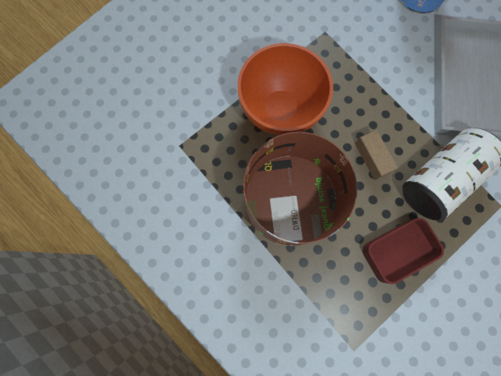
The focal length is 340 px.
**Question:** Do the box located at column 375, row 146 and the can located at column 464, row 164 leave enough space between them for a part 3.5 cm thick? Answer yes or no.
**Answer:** no

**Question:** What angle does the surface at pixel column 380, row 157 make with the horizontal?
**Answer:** roughly 0 degrees

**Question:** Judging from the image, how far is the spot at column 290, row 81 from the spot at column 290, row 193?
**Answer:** roughly 16.6 cm

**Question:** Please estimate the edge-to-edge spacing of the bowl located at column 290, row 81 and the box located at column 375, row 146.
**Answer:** roughly 6.1 cm

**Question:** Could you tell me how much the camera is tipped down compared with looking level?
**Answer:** roughly 78 degrees

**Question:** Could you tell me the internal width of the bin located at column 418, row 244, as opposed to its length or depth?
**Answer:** roughly 5.3 cm

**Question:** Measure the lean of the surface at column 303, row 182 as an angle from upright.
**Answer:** roughly 90 degrees

